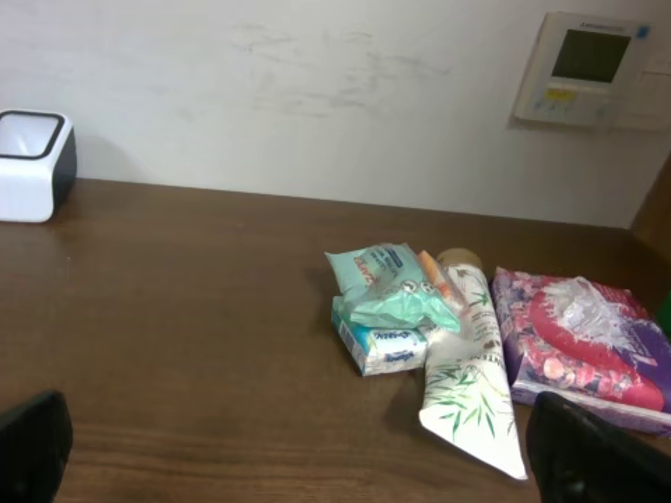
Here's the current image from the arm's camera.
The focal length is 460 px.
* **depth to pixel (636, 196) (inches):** 27.5
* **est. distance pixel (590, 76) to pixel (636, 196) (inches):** 8.3
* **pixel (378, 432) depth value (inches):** 12.1
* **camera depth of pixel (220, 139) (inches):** 22.9
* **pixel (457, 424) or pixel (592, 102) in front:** pixel (457, 424)
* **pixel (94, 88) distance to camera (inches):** 20.9
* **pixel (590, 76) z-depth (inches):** 23.4
